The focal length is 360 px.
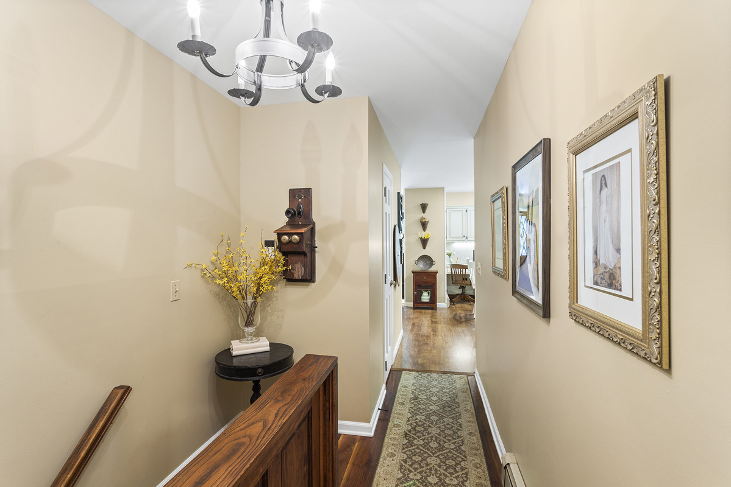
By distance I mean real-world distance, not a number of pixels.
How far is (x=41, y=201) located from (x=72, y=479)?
1125 millimetres

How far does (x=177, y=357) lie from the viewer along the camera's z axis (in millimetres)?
2146

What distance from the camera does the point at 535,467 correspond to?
5.20ft

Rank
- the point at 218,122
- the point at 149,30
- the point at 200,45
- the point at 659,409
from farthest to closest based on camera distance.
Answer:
the point at 218,122
the point at 149,30
the point at 200,45
the point at 659,409

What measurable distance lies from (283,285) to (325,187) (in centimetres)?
82

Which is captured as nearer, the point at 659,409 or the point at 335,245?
the point at 659,409

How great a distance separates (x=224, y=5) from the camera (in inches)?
63.9

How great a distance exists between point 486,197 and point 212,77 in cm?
224

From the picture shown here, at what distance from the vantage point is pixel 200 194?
2.37 metres

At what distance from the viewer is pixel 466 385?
140 inches

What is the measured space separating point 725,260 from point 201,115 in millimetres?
2605

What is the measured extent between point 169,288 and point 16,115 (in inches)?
41.8

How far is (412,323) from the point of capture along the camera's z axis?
6.17m

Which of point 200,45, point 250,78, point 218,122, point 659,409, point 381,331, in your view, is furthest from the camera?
point 381,331

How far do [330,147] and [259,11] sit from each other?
3.59 feet

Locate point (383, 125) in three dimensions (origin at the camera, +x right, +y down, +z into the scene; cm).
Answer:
(17, -109, 332)

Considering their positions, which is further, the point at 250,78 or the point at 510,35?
the point at 510,35

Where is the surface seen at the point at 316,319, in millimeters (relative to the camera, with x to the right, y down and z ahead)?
(-373, 573, 2709)

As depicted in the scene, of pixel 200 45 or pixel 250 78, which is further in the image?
pixel 250 78

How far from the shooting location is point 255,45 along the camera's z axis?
1.16 meters

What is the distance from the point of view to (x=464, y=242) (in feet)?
28.1

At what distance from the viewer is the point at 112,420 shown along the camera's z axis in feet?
5.39

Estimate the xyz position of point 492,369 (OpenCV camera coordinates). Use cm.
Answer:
(98, 97, 277)
